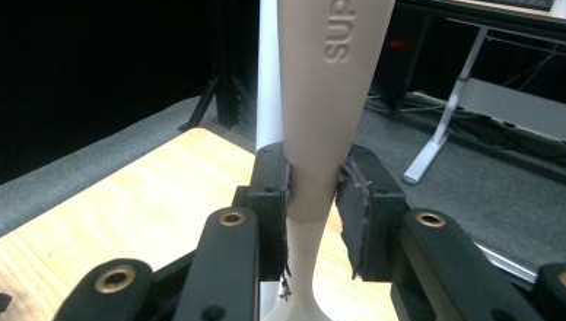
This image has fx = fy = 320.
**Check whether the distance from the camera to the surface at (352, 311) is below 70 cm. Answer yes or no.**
yes

